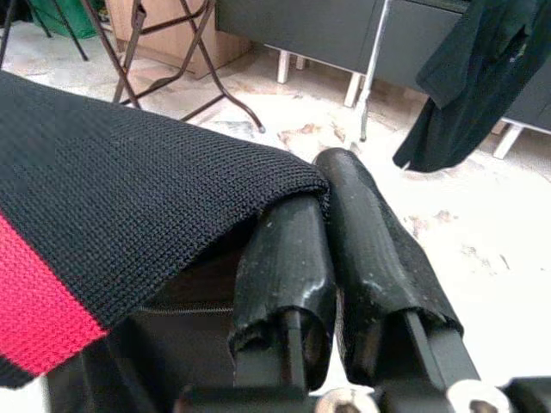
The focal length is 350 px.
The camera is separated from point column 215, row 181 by 7.1 centimeters.
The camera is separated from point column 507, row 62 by 91.7 centimeters.
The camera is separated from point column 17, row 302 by 6.2 centimeters.
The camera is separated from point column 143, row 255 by 6.3 centimeters.
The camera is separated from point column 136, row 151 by 7.5 centimeters.
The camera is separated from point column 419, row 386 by 6.0 centimeters.
